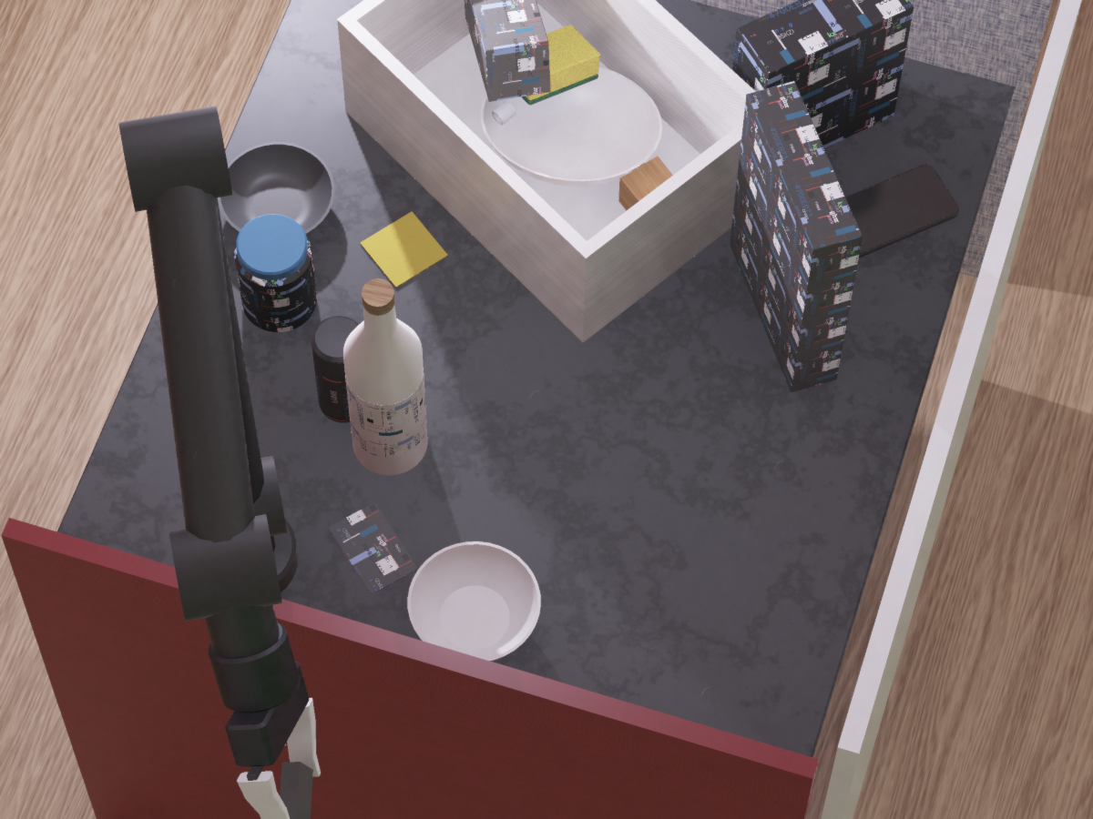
Checking: how far is the jar at 275,273 from my camera right now?
[A] 6.7 ft
[B] 10.4 ft
[B]
What's the distance to the bowl at 474,600 from the camera position?
[A] 10.2 ft
[B] 14.9 ft
[A]
Please tell me the depth of the cap at 504,112 as seen from the camera.
[A] 10.9 ft
[B] 7.2 ft
[A]
Based on this photo, what's the distance between the cap at 504,112 and the jar at 275,273?
[A] 0.6 ft
[B] 1.1 ft
[C] 3.4 ft
[D] 1.9 ft
[B]
Please report the distance between the lens and the bottle at 385,386.
[A] 21.3 ft
[B] 9.9 ft
[B]
Pick the farther one: the spot at 428,145 or the spot at 213,611.
[A] the spot at 213,611
[B] the spot at 428,145
[B]
